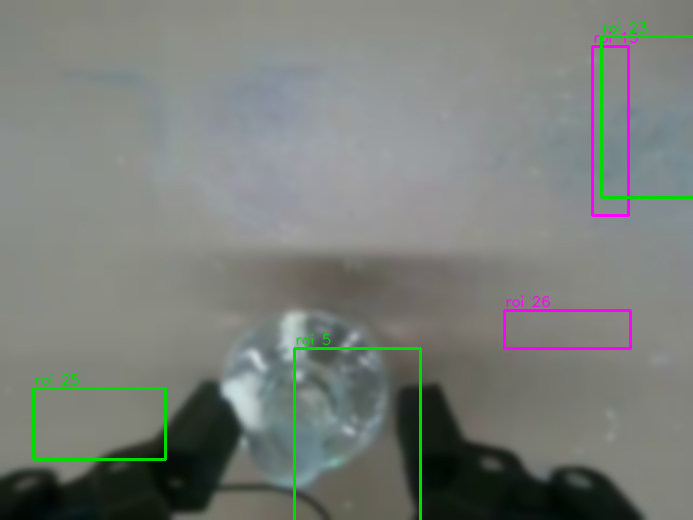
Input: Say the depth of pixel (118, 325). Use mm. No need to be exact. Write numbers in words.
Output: two hundred thirty-four millimetres
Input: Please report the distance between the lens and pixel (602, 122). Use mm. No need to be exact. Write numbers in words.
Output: two hundred twenty-one millimetres
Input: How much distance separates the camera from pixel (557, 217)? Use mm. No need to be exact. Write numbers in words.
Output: two hundred twenty-six millimetres
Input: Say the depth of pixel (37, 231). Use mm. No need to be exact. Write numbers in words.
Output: two hundred twenty-eight millimetres
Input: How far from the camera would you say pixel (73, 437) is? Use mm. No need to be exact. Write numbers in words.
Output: two hundred forty-two millimetres
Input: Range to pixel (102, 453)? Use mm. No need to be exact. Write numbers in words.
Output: two hundred forty-three millimetres
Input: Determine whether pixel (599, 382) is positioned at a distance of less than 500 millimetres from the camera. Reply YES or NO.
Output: YES
